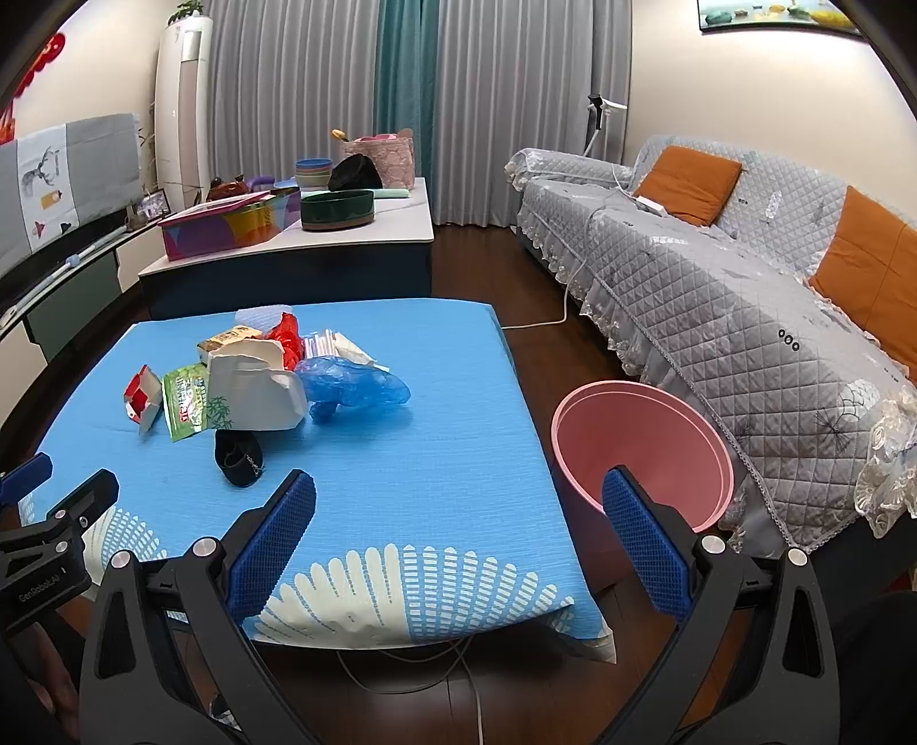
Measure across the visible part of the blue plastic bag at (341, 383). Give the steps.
Physical size ≈ 7.7 cm
Edges: (305, 392), (390, 372)
Apparent size = √((390 − 305)² + (392 − 372)²) = 87 px
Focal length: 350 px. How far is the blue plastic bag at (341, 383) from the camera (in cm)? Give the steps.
Distance from the camera = focal length × physical size / apparent size = 350 × 7.7 / 87 = 31.0 cm
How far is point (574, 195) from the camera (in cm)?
119.6
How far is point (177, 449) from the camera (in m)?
0.280
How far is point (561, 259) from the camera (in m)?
1.236
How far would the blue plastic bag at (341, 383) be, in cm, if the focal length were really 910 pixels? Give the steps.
Distance from the camera = focal length × physical size / apparent size = 910 × 7.7 / 87 = 80.5 cm
